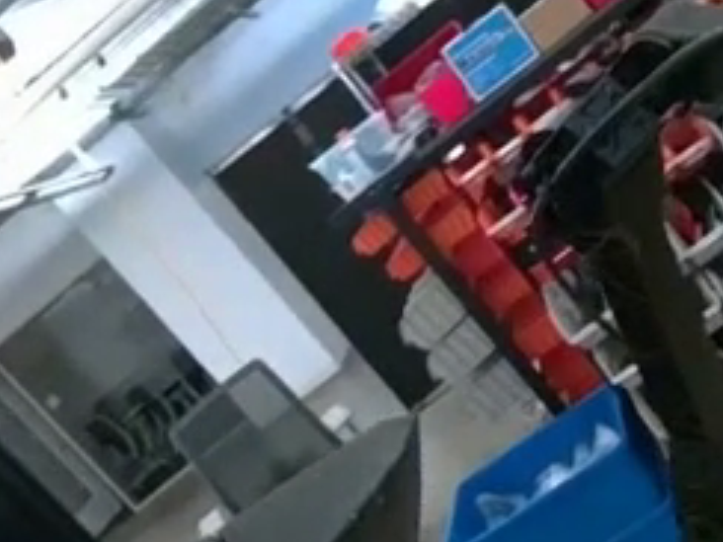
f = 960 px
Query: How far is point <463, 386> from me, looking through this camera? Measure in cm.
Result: It's roughly 315.2 cm from the lens.
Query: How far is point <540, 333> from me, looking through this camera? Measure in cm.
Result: It's roughly 288.9 cm from the lens.
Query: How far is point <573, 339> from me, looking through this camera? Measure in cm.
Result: It's roughly 240.5 cm from the lens.
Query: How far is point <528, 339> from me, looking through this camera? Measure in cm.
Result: It's roughly 291.3 cm from the lens.
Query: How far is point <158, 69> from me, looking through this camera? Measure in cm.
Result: It's roughly 533.8 cm from the lens.
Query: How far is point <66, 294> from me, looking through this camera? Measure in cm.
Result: It's roughly 541.4 cm from the lens.
